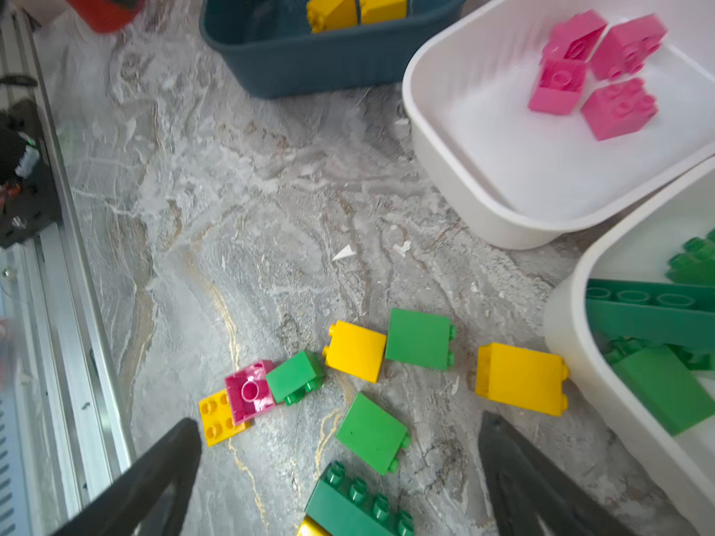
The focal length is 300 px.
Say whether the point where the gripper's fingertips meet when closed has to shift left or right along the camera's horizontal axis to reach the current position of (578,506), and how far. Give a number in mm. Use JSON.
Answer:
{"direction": "right", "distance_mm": 52}

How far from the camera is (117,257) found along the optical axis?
279 millimetres

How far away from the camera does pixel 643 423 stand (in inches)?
5.70

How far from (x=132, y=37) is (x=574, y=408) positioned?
60.4 centimetres

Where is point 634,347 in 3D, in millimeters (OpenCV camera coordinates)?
(158, 43, 185)

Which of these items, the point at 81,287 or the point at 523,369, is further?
the point at 81,287

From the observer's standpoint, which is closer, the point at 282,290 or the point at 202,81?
the point at 282,290

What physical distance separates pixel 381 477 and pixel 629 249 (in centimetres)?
22.5

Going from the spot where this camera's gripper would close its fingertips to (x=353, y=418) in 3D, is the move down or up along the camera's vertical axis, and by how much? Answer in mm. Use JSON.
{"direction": "down", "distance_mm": 46}

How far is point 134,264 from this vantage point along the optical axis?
0.274 metres

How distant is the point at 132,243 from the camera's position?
28.1 cm

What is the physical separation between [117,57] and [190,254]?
0.311 m

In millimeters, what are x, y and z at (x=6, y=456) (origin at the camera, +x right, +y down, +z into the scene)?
(-302, 152, 235)

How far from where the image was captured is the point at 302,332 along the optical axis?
0.238 metres

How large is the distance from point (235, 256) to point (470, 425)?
0.223 metres

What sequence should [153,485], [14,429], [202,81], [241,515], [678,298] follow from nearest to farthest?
[153,485]
[678,298]
[241,515]
[14,429]
[202,81]

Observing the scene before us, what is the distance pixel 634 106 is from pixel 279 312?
1.012 ft

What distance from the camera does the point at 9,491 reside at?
0.744 ft

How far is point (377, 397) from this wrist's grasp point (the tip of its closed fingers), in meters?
0.133

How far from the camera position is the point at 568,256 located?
0.764ft

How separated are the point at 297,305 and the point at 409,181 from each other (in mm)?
140

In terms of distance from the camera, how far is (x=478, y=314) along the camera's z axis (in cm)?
22.8

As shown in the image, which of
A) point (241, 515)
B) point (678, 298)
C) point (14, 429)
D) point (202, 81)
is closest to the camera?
point (678, 298)

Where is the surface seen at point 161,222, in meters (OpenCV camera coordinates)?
(-0.197, -0.043, 0.284)

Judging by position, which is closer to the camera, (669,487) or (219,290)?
(669,487)

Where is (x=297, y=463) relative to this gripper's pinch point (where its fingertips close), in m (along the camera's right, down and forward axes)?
(-0.035, 0.082, 0.118)

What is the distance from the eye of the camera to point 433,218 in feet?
0.830
